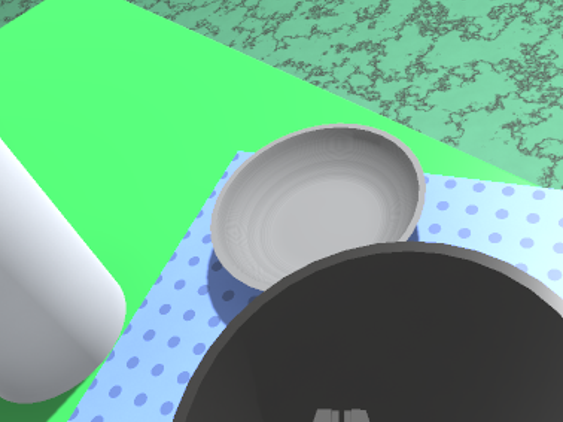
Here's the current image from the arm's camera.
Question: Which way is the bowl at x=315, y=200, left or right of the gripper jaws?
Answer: The answer is left.

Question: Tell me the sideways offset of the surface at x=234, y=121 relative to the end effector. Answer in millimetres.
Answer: From here, 62mm left.

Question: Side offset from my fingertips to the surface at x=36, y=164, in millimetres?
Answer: Just about 184mm left.

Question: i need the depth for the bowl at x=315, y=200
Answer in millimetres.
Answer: The bowl at x=315, y=200 sits about 330mm away.

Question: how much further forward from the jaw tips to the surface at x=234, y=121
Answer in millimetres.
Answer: Estimated 279mm.

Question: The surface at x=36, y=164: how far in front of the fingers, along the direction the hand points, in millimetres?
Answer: 286mm or so.

